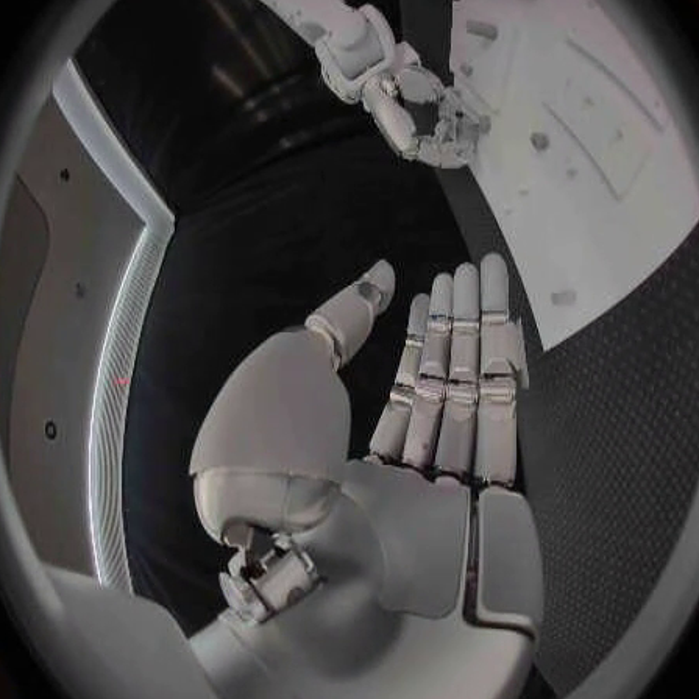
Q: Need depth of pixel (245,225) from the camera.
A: 101.9 centimetres
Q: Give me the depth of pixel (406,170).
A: 89.9 centimetres
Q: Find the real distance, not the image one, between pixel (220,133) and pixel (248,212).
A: 48.9 centimetres
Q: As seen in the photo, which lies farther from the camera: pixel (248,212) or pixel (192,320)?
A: pixel (248,212)
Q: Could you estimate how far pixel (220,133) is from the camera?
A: 89.0 centimetres
